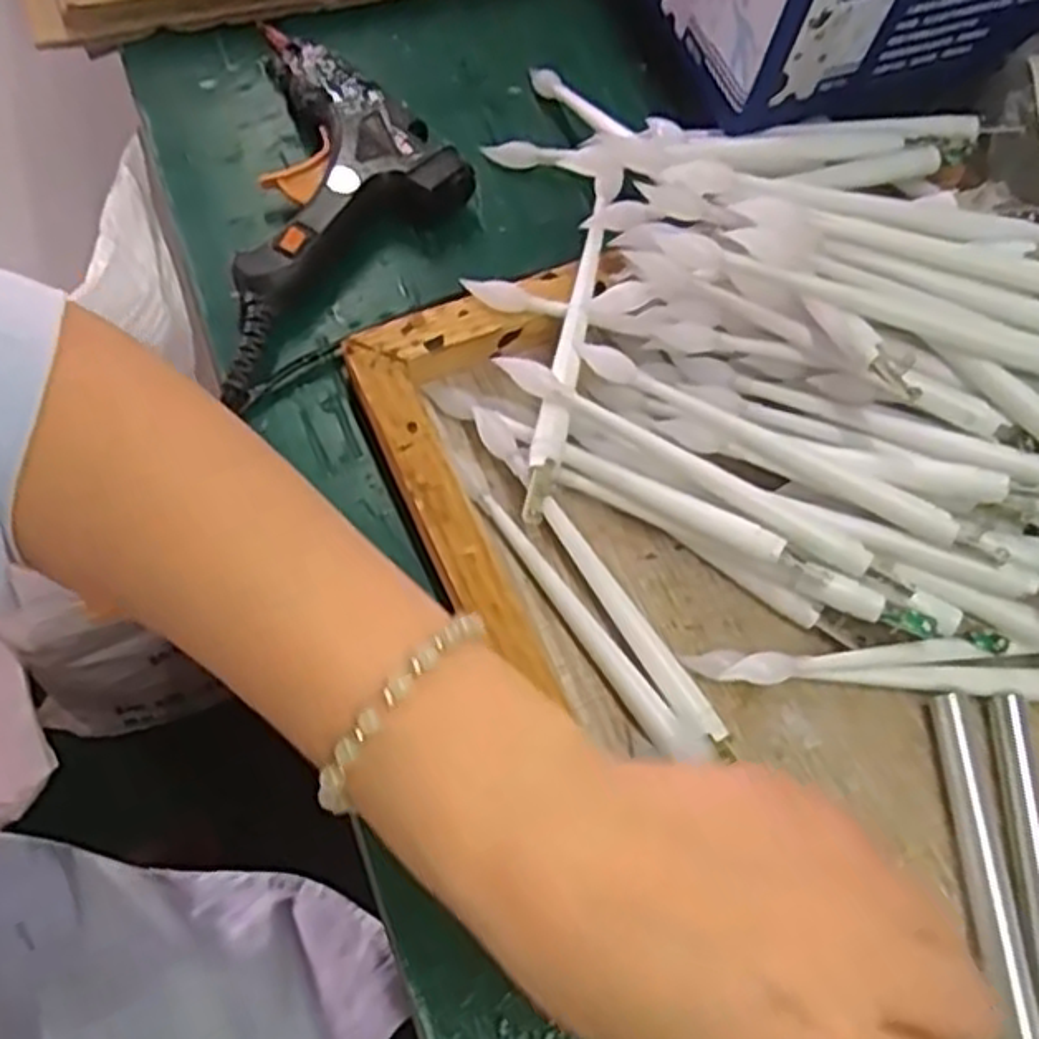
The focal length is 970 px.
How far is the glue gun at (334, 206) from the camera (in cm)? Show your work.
Endpoints: (286, 34), (234, 412)
Actual size: about 15.2 cm
Size in the image = sqrt((286 - 234)^2 + (412 - 34)^2) = 382 px
Distance = focal length * actual size / size in the image = 970 * 15.2 / 382 = 38.6 cm
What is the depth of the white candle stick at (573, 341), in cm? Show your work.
Endpoints: (609, 171), (530, 523)
Actual size: about 13.4 cm
Size in the image = sqrt((609 - 530)^2 + (523 - 171)^2) = 361 px
Distance = focal length * actual size / size in the image = 970 * 13.4 / 361 = 36.0 cm
